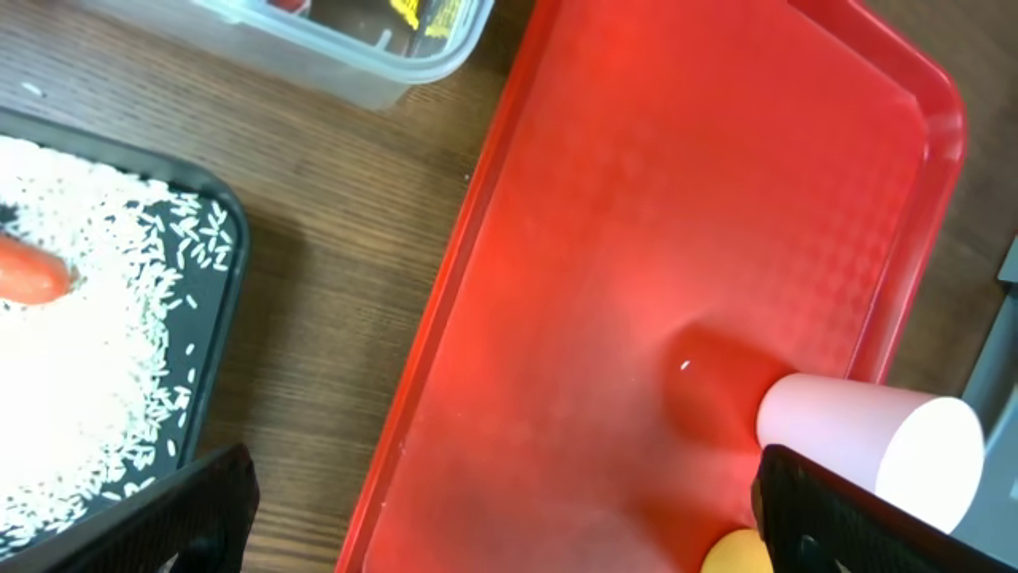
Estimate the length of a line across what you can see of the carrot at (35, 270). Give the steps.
True size ~ 1.9 cm
Opposite edges: (35, 249), (35, 303)
Apparent size = 303 - 249 = 54 px
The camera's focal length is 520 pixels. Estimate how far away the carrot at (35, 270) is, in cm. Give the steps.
Distance from the camera = focal length * true size / apparent size = 520 * 1.9 / 54 = 18.3 cm
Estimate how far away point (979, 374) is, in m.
0.378
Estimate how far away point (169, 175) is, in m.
0.199
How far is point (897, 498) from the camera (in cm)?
24.0
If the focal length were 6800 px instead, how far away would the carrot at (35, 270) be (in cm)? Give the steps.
Distance from the camera = focal length * true size / apparent size = 6800 * 1.9 / 54 = 239.3 cm
